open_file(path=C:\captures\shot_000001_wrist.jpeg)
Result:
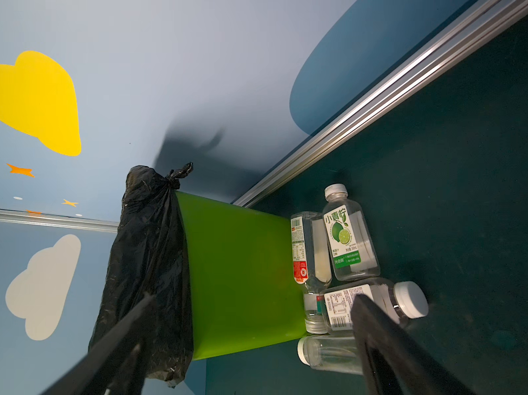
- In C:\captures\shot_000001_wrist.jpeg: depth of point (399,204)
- 14.6 in
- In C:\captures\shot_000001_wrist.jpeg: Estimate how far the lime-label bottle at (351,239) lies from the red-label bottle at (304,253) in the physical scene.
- 3.5 in
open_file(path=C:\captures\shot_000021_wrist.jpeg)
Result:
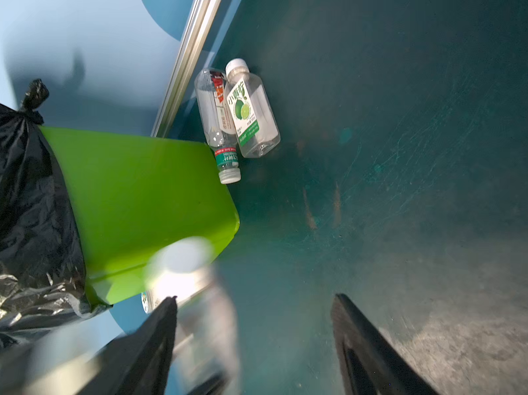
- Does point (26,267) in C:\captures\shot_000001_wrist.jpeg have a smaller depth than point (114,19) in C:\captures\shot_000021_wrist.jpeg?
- no
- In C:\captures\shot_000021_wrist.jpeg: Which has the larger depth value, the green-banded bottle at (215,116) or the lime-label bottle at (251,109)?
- the green-banded bottle
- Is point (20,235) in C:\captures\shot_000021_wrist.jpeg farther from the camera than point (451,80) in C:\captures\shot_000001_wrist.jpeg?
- no
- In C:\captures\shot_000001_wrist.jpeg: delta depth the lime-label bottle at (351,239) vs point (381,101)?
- 2.4 in
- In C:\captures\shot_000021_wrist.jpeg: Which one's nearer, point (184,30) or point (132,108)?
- point (184,30)
